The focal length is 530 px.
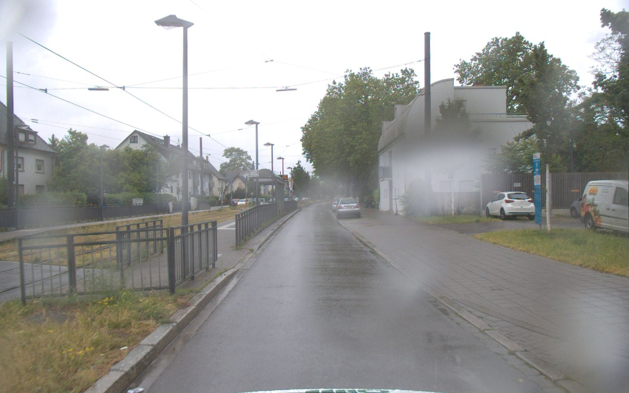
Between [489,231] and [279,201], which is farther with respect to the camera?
[279,201]

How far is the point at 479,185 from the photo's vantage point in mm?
34053

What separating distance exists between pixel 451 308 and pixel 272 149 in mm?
26591

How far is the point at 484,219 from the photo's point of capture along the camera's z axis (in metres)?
27.1

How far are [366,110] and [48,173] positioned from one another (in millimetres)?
38292

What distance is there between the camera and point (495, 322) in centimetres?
672

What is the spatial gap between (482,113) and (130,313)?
36270 mm

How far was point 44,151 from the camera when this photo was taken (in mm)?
60839

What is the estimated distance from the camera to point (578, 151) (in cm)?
3665

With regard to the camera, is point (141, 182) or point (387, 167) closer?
point (387, 167)

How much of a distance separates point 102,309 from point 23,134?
60.0 meters

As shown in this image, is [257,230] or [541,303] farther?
[257,230]

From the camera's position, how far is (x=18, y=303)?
256 inches

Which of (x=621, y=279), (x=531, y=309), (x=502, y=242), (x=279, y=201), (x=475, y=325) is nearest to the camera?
(x=475, y=325)

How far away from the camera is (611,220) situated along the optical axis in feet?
58.0

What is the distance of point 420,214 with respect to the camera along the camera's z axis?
33.3m

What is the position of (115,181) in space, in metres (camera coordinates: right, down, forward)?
(-23.09, -1.22, 59.77)

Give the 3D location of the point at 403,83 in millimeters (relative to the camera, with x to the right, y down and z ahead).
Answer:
(10375, -13057, 65585)

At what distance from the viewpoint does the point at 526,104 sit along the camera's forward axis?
17.2 meters

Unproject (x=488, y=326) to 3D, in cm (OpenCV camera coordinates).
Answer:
(208, 156, 652)

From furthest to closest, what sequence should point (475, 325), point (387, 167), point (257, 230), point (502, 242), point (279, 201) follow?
1. point (387, 167)
2. point (279, 201)
3. point (257, 230)
4. point (502, 242)
5. point (475, 325)

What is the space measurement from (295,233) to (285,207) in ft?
73.2

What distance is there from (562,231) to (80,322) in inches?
615
